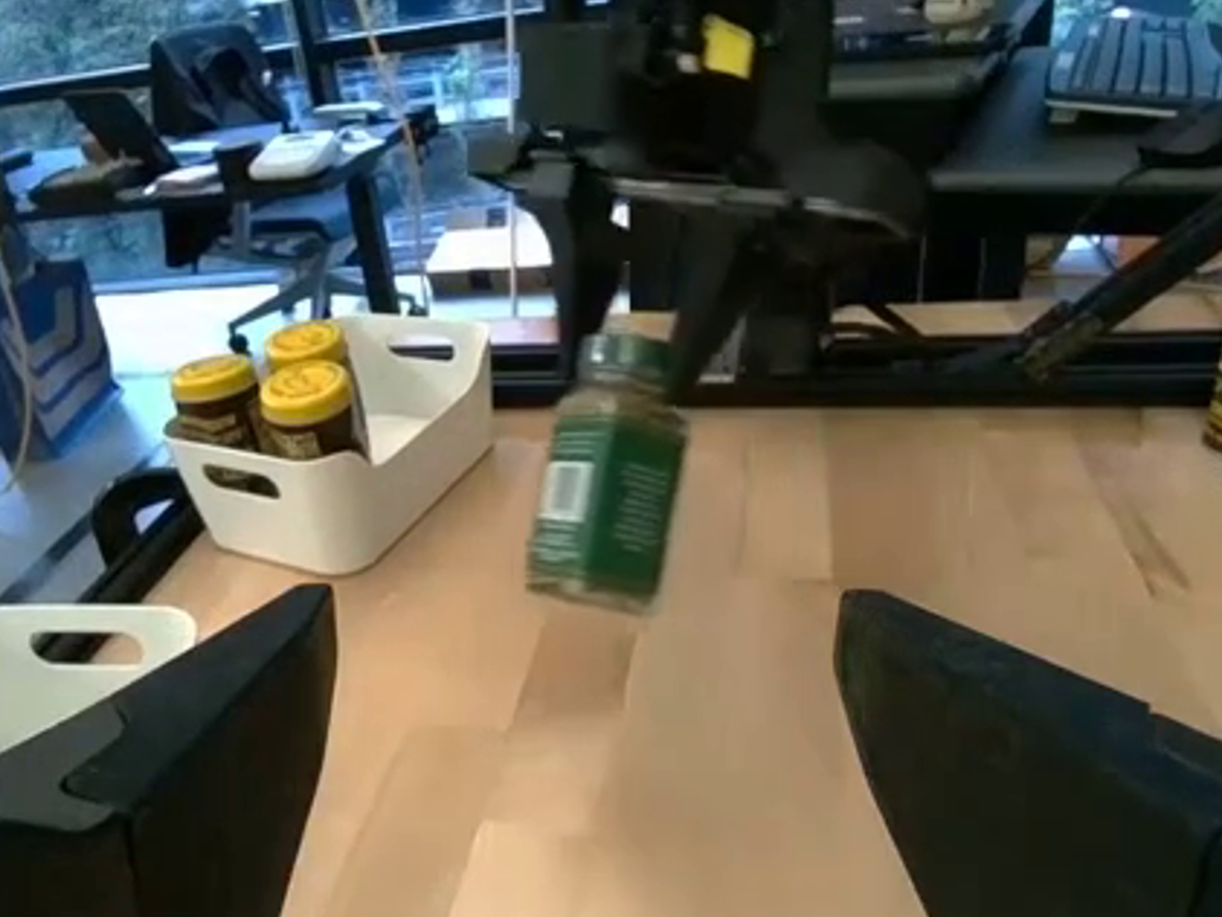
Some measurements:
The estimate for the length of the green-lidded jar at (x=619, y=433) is 10.4 cm.
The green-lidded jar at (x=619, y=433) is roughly 5.1 cm across.
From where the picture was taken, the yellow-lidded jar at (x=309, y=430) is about 50.3 cm away.
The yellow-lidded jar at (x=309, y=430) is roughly 4.8 cm across.
